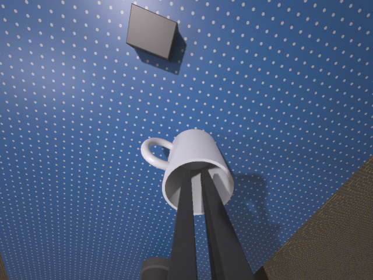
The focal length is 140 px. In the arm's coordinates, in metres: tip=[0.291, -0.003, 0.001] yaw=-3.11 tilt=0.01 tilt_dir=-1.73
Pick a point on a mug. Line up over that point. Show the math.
Mug: pixel (187, 152)
Where the gripper would land: (192, 139)
Gap right in the image ≈ -0.009 m
Gap up in the image ≈ 0.014 m (measured parallel to the ground, though from here the point appears below the landing spot)
Image right, in the arm's axes = (cos(yaw), sin(yaw)) = (cos(-3.11), sin(-3.11)) = (-1.000, -0.032)
Image up, in the arm's axes = (-sin(yaw), cos(yaw)) = (0.032, -1.000)
Move = gap right × image right + gap up × image up = -0.009 × (-1.000, -0.032) + 0.014 × (0.032, -1.000) = (0.009, -0.014) m
New position = tip + move = (0.291, -0.003) + (0.009, -0.014) = (0.300, -0.017) m
Distance to move = √(0.009² + (-0.014)²) = 0.017 m
Lined up before moving (within 0.02 m)? 0.017 < 0.02, so yes
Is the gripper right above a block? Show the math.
Block: pixel (151, 33)
Where the gripper would land: (192, 139)
Gap right in the image ≈ -0.048 m
Gap up in the image ≈ 0.129 m
Image right, in the arm's axes = (cos(yaw), sin(yaw)) = (cos(-3.11), sin(-3.11)) = (-1.000, -0.032)
Image up, in the arm's axes = (-sin(yaw), cos(yaw)) = (0.032, -1.000)
Move = gap right × image right + gap up × image up = -0.048 × (-1.000, -0.032) + 0.129 × (0.032, -1.000) = (0.052, -0.127) m
New position = tip + move = (0.291, -0.003) + (0.052, -0.127) = (0.343, -0.130) m
Distance to move = √(0.052² + (-0.127)²) = 0.137 m
Lined up (within 0.02 m)? 0.137 ≥ 0.02, so no
